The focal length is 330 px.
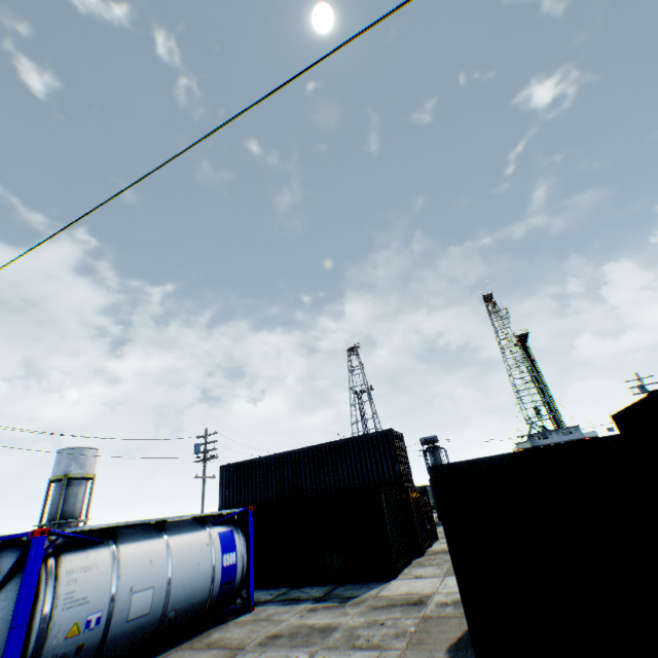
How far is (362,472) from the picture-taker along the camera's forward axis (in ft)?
60.0

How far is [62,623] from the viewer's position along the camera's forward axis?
21.1 feet

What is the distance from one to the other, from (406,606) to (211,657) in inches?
196

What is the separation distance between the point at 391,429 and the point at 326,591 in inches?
335

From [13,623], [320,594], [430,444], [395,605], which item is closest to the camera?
[13,623]

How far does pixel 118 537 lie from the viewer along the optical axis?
8164 mm

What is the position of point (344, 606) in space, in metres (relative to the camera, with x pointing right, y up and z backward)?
(0.47, -8.18, -9.71)

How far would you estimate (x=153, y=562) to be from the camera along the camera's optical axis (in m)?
8.40

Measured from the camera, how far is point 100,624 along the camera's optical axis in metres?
6.99

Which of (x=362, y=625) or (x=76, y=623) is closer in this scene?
(x=76, y=623)

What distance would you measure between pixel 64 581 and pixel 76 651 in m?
1.36

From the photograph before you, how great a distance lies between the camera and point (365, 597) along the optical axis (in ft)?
33.5

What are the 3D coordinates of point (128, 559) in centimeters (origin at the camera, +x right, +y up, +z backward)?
(-484, -555, -792)

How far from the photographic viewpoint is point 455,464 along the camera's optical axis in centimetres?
534

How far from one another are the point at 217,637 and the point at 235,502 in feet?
42.3

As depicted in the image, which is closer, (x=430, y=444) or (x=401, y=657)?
(x=401, y=657)

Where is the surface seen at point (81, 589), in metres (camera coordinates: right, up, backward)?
(-5.16, -5.44, -6.87)

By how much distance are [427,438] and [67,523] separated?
1561 inches

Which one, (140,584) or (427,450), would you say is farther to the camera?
(427,450)

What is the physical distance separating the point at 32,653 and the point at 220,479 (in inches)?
653

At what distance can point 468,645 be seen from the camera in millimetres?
6234

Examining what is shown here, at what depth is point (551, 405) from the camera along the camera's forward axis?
53.4 m

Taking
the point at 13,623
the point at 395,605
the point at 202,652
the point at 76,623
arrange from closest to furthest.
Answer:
the point at 13,623, the point at 76,623, the point at 202,652, the point at 395,605
